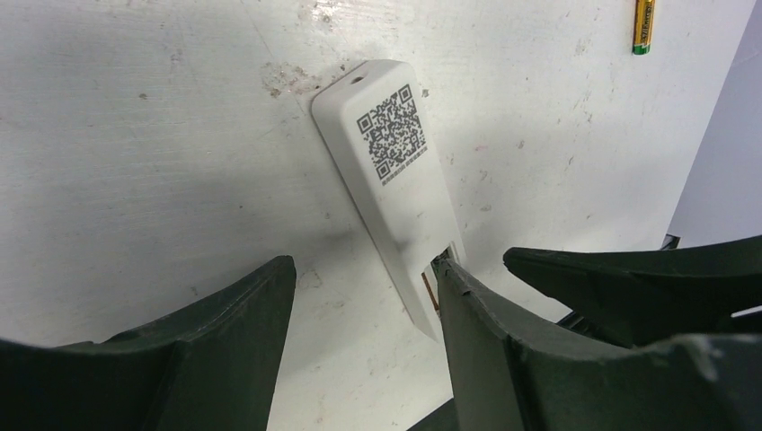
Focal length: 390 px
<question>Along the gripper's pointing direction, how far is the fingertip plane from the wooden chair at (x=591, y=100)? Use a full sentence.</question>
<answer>I'd need a view that shows the wooden chair, and this one doesn't.</answer>
<question>Please find the distance between the copper-gold battery and the gripper's fingertips. Tell me briefly.</question>
<answer>approx 11.2in</answer>
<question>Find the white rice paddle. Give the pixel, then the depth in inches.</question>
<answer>This image doesn't seem to have a white rice paddle in it.</answer>
<question>which way to nudge the arm for the remote control at (x=395, y=180), left or right
Tell me briefly.</question>
<answer>That's right.</answer>
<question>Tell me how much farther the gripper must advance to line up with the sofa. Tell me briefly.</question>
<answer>I don't see any sofa in this image.</answer>
